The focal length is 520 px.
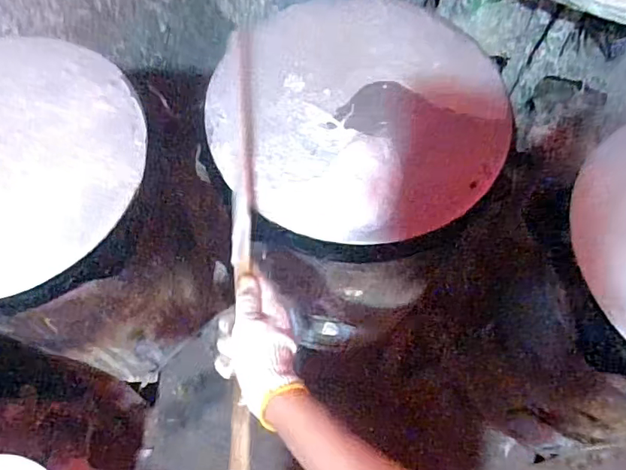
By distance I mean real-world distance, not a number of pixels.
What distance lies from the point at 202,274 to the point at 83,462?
1.346 feet

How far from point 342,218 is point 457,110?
197 millimetres

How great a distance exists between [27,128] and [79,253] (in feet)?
0.63

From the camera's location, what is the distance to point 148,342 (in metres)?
0.86

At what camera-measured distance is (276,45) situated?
69.3cm

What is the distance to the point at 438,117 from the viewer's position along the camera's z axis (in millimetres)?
647

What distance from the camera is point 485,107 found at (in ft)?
2.17

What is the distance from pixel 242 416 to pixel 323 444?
9.3cm

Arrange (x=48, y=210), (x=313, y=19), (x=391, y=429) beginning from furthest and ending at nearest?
(x=391, y=429) > (x=313, y=19) > (x=48, y=210)

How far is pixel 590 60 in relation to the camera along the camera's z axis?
97.4 centimetres

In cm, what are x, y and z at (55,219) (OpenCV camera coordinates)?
(-29.5, -1.8, 58.3)

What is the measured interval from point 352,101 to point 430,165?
0.13 m

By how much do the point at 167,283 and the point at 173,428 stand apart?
57.7 centimetres

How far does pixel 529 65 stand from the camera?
3.374ft

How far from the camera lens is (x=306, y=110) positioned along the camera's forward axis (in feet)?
2.14

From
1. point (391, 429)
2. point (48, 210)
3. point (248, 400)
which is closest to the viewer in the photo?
point (248, 400)

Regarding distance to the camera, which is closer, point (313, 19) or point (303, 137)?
point (303, 137)

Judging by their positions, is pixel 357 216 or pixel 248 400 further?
pixel 357 216

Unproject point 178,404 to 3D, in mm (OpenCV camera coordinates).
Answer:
(-330, 416, 1241)

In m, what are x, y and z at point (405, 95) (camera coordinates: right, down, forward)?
(0.112, -0.170, 0.666)

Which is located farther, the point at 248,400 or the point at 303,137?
the point at 303,137

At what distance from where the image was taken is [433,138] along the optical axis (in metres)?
0.64

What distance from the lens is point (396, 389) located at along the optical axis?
989 millimetres
